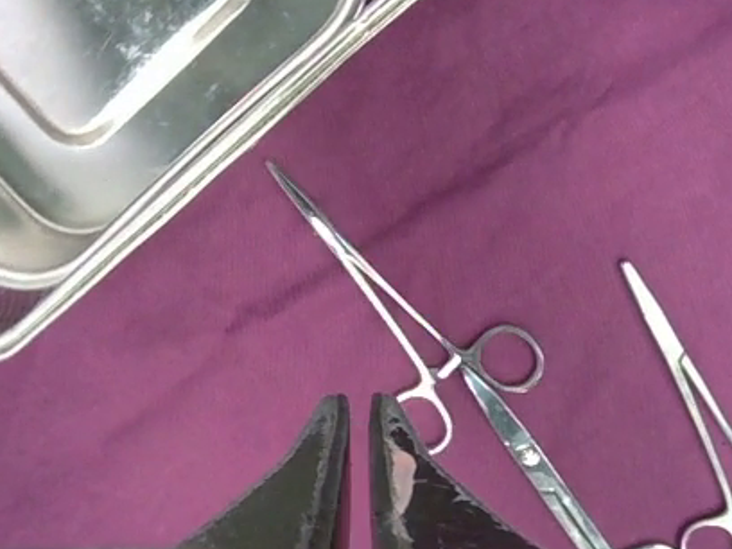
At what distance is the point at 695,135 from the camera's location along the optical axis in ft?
0.88

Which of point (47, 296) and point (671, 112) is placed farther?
point (671, 112)

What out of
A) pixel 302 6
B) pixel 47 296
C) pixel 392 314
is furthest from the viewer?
pixel 392 314

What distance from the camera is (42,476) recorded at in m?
0.31

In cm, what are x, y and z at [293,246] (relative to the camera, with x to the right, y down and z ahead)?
(-2.7, -1.0, 28.4)

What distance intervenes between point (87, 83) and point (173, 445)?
0.14 metres

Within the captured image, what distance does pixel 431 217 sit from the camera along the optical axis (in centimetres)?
27.9

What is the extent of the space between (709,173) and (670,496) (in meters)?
0.13

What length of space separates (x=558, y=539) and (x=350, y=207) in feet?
0.52

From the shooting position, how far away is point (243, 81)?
0.27 m

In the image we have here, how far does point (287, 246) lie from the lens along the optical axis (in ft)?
0.93

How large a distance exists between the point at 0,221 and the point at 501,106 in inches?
6.93

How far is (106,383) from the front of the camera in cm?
30.1

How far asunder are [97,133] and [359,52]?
9.5 cm

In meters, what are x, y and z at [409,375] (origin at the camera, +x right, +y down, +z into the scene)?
(0.017, 0.039, 0.295)

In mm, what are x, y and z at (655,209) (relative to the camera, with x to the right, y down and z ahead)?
(102, -23, 275)

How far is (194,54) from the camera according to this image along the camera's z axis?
0.26m

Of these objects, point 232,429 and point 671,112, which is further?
point 232,429

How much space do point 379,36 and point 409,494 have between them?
0.20 metres

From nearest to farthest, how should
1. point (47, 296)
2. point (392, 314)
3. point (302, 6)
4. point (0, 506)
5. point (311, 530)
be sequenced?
point (311, 530) < point (47, 296) < point (302, 6) < point (392, 314) < point (0, 506)

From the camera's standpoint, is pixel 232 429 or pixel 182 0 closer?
pixel 182 0

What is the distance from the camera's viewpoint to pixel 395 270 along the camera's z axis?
0.933 ft

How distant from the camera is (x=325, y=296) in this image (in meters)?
0.29
